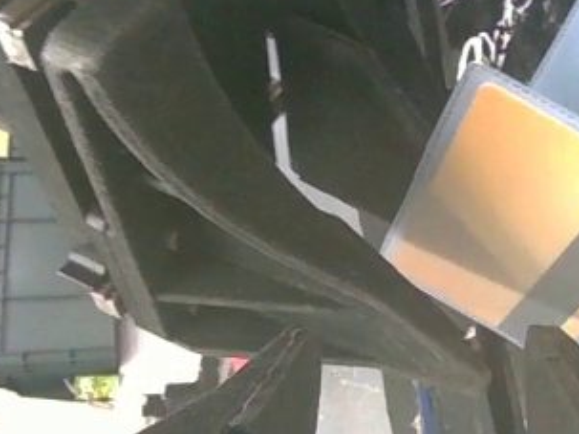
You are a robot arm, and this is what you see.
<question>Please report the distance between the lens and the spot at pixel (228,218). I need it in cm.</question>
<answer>approximately 15.8 centimeters</answer>
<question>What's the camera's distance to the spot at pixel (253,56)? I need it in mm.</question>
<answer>approximately 190 millimeters</answer>
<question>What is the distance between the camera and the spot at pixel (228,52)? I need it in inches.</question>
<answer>approximately 7.1 inches</answer>
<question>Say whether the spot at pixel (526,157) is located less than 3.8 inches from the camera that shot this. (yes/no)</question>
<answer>no</answer>
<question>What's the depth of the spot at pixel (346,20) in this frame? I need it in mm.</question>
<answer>approximately 181 millimeters</answer>
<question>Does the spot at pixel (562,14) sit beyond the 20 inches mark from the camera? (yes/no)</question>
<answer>no</answer>
